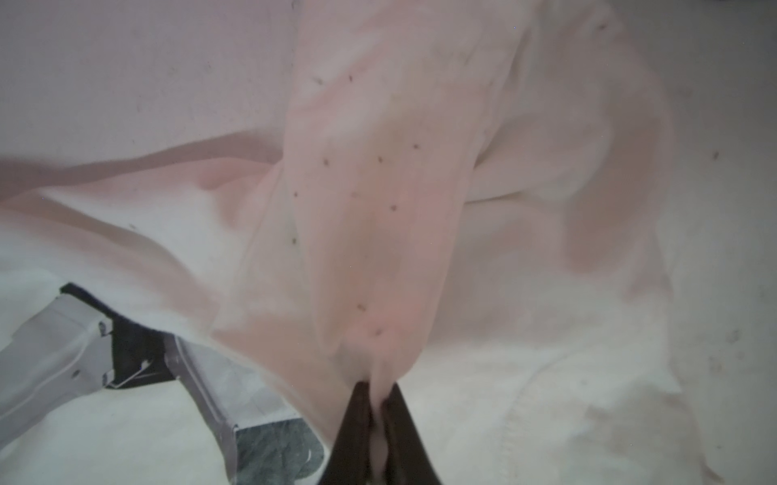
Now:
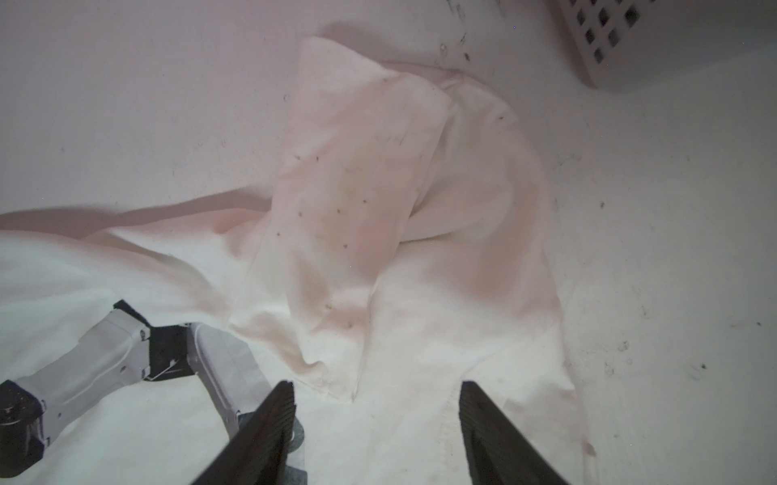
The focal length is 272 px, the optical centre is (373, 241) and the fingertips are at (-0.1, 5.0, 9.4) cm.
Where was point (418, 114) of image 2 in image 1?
[492, 18]
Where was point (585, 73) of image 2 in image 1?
out of view
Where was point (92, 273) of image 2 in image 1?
[19, 252]
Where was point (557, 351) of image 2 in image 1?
[664, 344]
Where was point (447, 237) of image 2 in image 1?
[518, 196]
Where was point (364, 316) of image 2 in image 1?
[419, 303]
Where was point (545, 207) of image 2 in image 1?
[664, 152]
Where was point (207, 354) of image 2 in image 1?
[192, 353]
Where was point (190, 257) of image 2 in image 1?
[161, 231]
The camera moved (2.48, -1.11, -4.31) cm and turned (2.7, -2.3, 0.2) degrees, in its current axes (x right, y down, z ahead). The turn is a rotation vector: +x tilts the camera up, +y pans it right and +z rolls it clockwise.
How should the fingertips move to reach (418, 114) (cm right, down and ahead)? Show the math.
Same point in image 1: (492, 18)
Lens distortion: small
Without the rotation = (492, 18) rotated by (-2.7, 2.3, -0.2) degrees = (500, 34)
Disparity in x = 500 − 418 = 82 px
Pixels from centre = 500 − 373 = 127 px
Depth = (focal length × move right − pixels from centre × move ahead) ÷ disparity = (272 × 2.48 − 127 × (-4.31)) ÷ 82 = (674.56 − (-547.37)) ÷ 82 = 1221.93 ÷ 82 = 14.9 cm
Right of the camera ≈ 2.5 cm
Down from the camera ≈ -6.5 cm
Offset = (right, down, depth) − fingertips = (2.5, -6.5, 14.9) − (-0.1, 5.0, 9.4) = (2.6, -11.5, 5.5) cm
Is that point where the fingertips would close? no
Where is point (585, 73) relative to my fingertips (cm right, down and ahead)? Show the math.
Same point in image 1: out of view, so can't triangulate
Depth by eye ≈ 15.7 cm
Right of the camera ≈ 12.3 cm
Down from the camera ≈ -9.1 cm
Offset = (right, down, depth) − fingertips = (12.3, -9.1, 15.7) − (-0.1, 5.0, 9.4) = (12.4, -14.1, 6.3) cm
Is that point where the fingertips would close? no
